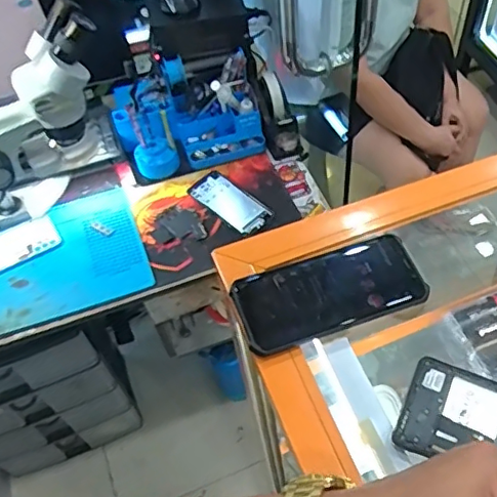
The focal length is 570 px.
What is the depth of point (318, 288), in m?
0.459
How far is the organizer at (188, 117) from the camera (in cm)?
104.9
